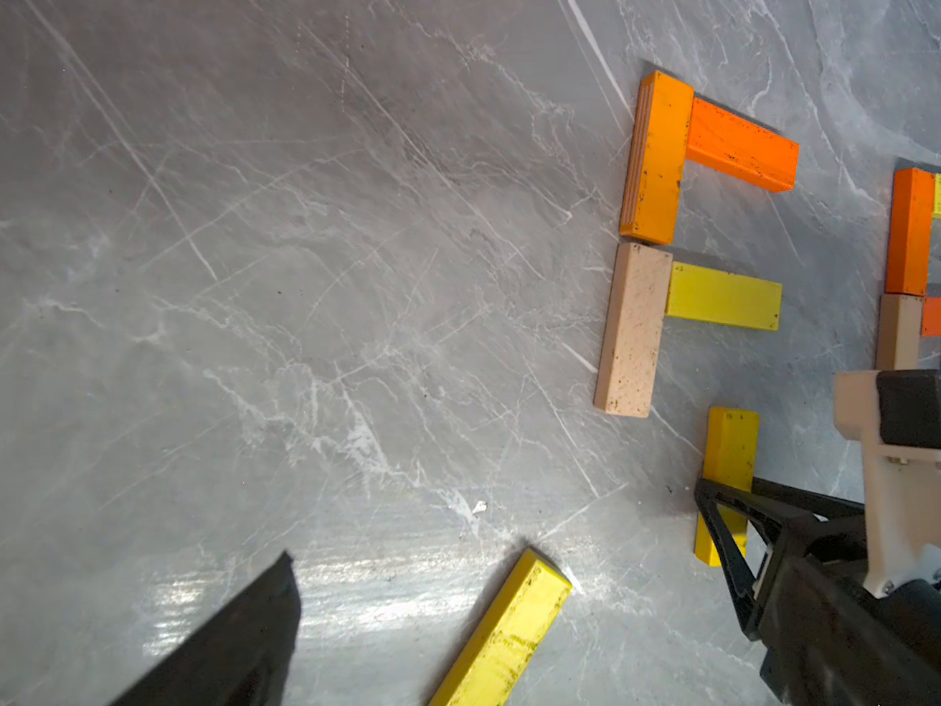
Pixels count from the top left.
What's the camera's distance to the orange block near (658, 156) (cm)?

26.9

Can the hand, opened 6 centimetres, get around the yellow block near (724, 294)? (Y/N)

Y.

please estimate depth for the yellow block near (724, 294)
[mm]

290

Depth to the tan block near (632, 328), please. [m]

0.265

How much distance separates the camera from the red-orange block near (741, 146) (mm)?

293

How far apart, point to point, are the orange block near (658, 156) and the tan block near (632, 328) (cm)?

9.1

